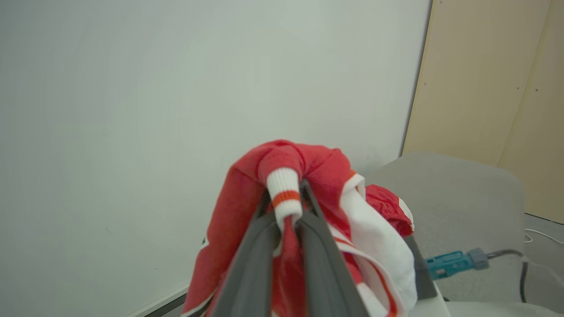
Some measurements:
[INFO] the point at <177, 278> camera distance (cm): 67.7
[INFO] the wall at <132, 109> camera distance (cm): 49.5
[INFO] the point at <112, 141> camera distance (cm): 48.3
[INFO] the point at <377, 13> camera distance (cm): 100.1
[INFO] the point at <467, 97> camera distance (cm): 124.3
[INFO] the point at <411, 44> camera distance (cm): 131.2
